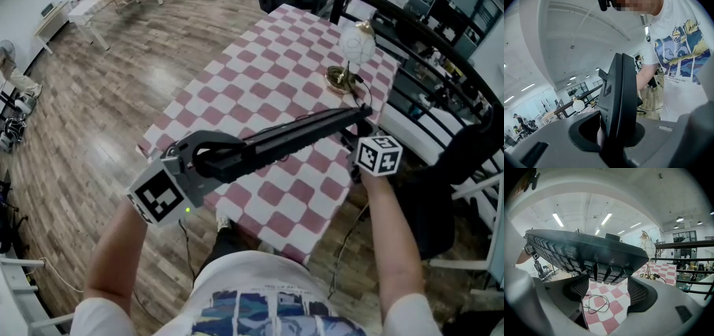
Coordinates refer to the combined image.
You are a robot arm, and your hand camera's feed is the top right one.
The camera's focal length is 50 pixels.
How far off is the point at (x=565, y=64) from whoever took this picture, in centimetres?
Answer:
Looks like 316.4 cm.
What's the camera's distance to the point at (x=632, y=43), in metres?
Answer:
Its depth is about 4.408 m.
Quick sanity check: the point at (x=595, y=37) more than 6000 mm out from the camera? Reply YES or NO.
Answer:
NO
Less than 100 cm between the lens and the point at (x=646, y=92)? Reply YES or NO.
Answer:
NO
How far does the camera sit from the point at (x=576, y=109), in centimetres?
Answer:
Looks like 51.6 cm.
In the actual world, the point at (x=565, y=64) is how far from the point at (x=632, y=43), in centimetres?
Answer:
About 614.3 cm.
